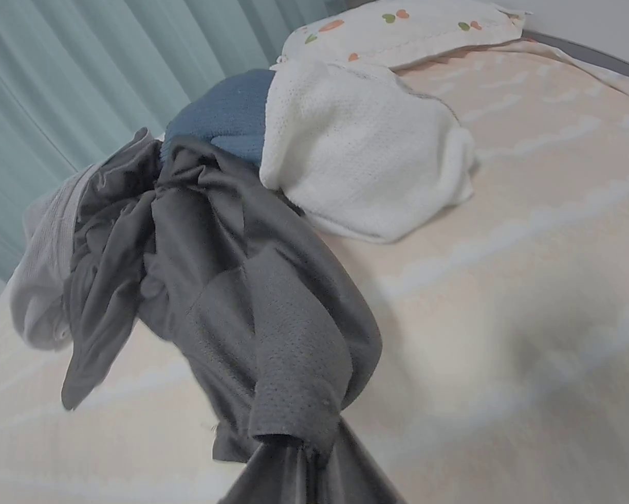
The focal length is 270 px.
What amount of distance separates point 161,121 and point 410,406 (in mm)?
1510

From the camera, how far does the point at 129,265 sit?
0.689 feet

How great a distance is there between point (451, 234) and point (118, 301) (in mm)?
267

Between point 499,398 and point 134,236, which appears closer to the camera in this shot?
point 499,398

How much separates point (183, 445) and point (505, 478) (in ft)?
0.529

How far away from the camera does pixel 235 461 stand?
10.4cm

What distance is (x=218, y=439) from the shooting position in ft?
0.365

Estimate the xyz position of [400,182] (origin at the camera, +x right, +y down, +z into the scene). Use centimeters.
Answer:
(4.9, -4.0, 14.7)

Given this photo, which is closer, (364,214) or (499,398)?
(499,398)

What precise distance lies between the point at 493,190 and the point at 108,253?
0.313 metres

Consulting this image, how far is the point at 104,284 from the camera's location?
7.75 inches

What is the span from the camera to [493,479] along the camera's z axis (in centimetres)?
6.8

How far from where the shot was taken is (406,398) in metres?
0.103

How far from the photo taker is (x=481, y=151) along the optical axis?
192 mm

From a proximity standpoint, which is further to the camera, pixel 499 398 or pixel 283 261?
pixel 283 261

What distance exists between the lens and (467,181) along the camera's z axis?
0.535ft

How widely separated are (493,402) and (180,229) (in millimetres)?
214

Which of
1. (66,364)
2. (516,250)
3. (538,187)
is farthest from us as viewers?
(66,364)

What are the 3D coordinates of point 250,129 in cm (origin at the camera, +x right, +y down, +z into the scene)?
(-4.6, -9.0, 18.5)

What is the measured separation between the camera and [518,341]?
0.327ft

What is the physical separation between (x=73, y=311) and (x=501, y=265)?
373 millimetres

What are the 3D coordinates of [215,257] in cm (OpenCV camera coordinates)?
(-6.5, 0.3, 16.8)

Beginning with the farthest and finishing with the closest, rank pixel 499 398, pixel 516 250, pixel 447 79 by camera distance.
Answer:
1. pixel 447 79
2. pixel 516 250
3. pixel 499 398
